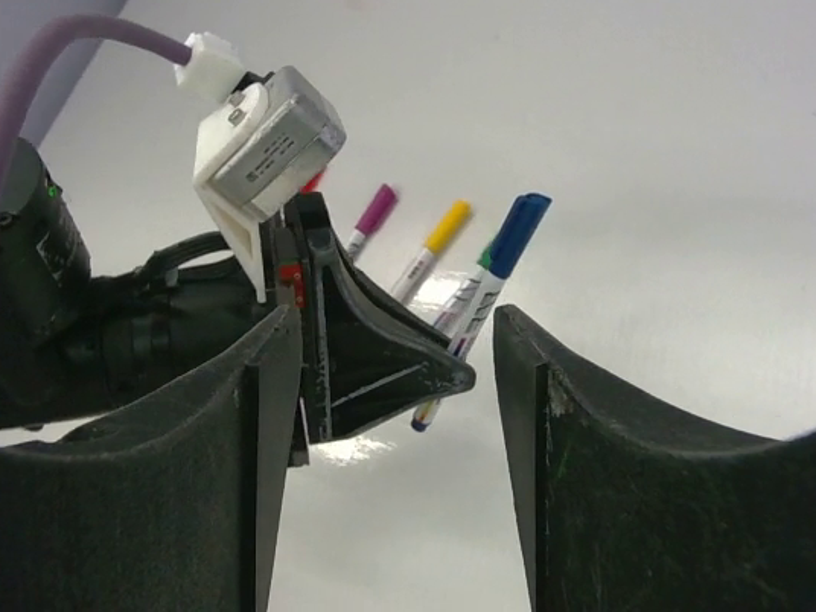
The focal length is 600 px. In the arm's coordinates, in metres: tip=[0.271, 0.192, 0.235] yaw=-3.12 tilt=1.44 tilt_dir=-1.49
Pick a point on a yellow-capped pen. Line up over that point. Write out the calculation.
Yellow-capped pen: at (454, 219)
Going straight down, the gripper lands at: (565, 471)
Error right in the picture ≈ -0.051 m
Error up in the picture ≈ 0.169 m
Picture right, in the arm's axes = (cos(yaw), sin(yaw)) = (cos(-3.12), sin(-3.12)) = (-1.000, -0.022)
Picture up, in the arm's axes = (-sin(yaw), cos(yaw)) = (0.022, -1.000)
Move = error right · picture right + error up · picture up = -0.051 · (-1.000, -0.022) + 0.169 · (0.022, -1.000) = (0.055, -0.168) m
New position = tip + move = (0.271, 0.192) + (0.055, -0.168) = (0.326, 0.024) m
Distance to move = √(0.055² + (-0.168)²) = 0.177 m
Lined up before the move (within 0.02 m)? 0.177 ≥ 0.02, so no
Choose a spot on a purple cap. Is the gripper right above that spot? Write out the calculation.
Purple cap: at (382, 201)
Going straight down, the gripper lands at: (565, 471)
Error right in the picture ≈ -0.105 m
Error up in the picture ≈ 0.197 m
Picture right, in the arm's axes = (cos(yaw), sin(yaw)) = (cos(-3.12), sin(-3.12)) = (-1.000, -0.022)
Picture up, in the arm's axes = (-sin(yaw), cos(yaw)) = (0.022, -1.000)
Move = error right · picture right + error up · picture up = -0.105 · (-1.000, -0.022) + 0.197 · (0.022, -1.000) = (0.109, -0.195) m
New position = tip + move = (0.271, 0.192) + (0.109, -0.195) = (0.380, -0.003) m
Distance to move = √(0.109² + (-0.195)²) = 0.223 m
Lined up (within 0.02 m)? 0.223 ≥ 0.02, so no
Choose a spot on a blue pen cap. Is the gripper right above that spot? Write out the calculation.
Blue pen cap: at (510, 235)
Going straight down, the gripper lands at: (565, 471)
Error right in the picture ≈ 0.012 m (measured parallel to the ground, though from here the point appears left of the landing spot)
Error up in the picture ≈ 0.073 m
Picture right, in the arm's axes = (cos(yaw), sin(yaw)) = (cos(-3.12), sin(-3.12)) = (-1.000, -0.022)
Picture up, in the arm's axes = (-sin(yaw), cos(yaw)) = (0.022, -1.000)
Move = error right · picture right + error up · picture up = 0.012 · (-1.000, -0.022) + 0.073 · (0.022, -1.000) = (-0.010, -0.073) m
New position = tip + move = (0.271, 0.192) + (-0.010, -0.073) = (0.261, 0.119) m
Distance to move = √((-0.010)² + (-0.073)²) = 0.074 m
Lined up (within 0.02 m)? 0.074 ≥ 0.02, so no
